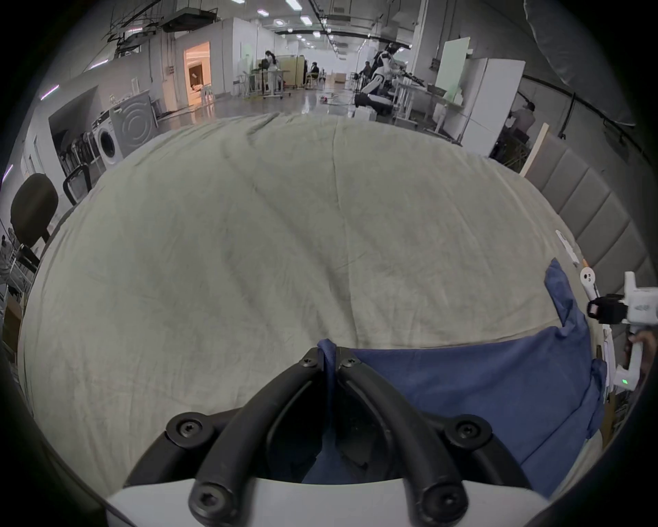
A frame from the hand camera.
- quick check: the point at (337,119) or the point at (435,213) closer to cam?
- Of the point at (337,119) and the point at (435,213), nearest the camera position is the point at (435,213).
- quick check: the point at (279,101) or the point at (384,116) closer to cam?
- Of the point at (279,101) and the point at (384,116), nearest the camera position is the point at (384,116).
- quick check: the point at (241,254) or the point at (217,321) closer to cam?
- Of the point at (241,254) and the point at (217,321), nearest the camera position is the point at (217,321).
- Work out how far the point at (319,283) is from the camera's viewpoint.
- Seen from the camera, the point at (319,283) lies at a depth of 0.180 metres.
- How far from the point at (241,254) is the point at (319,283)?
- Measured point to point, the point at (319,283) and the point at (241,254) are 0.088 metres apart.
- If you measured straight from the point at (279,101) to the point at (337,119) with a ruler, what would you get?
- Between the point at (279,101) and the point at (337,119), the distance is 4.209 metres.
